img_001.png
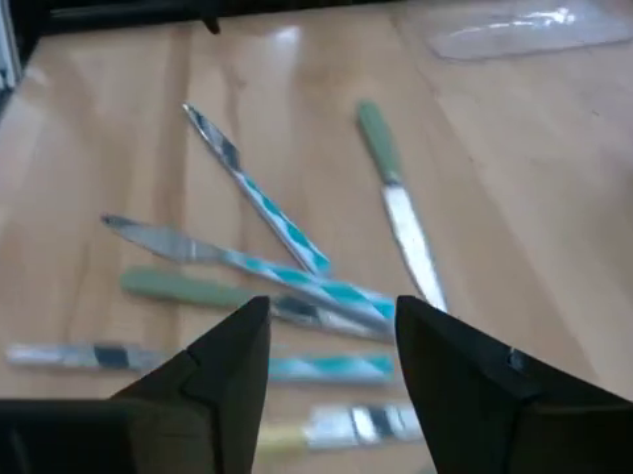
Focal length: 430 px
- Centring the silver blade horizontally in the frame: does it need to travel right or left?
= right
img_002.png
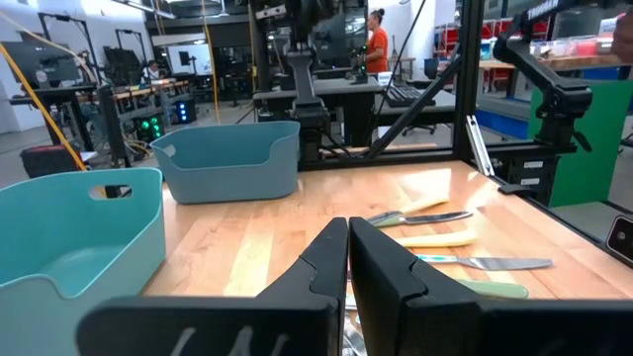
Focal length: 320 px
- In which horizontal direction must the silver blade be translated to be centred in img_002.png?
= left
